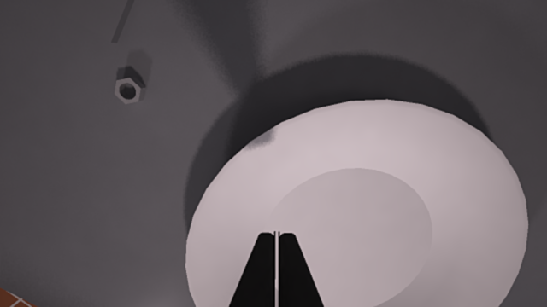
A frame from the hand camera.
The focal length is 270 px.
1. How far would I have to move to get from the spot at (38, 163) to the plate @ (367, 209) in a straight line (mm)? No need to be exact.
207mm
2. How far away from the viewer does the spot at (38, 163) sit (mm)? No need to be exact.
162mm
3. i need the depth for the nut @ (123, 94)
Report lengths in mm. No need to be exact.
147mm
